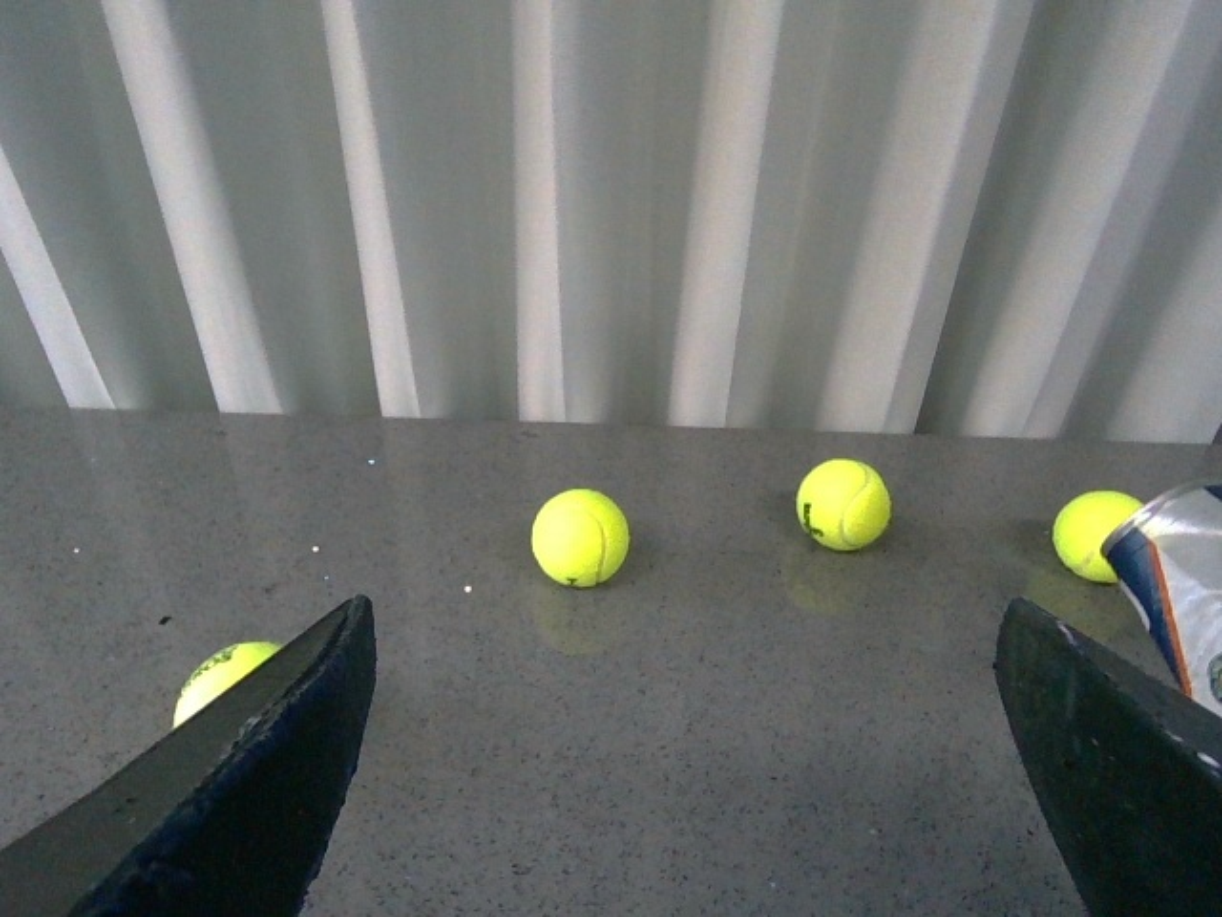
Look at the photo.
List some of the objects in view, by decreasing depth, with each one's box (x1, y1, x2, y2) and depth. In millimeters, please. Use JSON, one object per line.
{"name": "yellow tennis ball", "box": [796, 458, 892, 552], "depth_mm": 554}
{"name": "yellow tennis ball", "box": [1052, 491, 1142, 583], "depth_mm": 546}
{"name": "yellow tennis ball", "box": [531, 489, 630, 588], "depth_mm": 503}
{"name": "yellow tennis ball", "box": [174, 642, 279, 728], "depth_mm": 379}

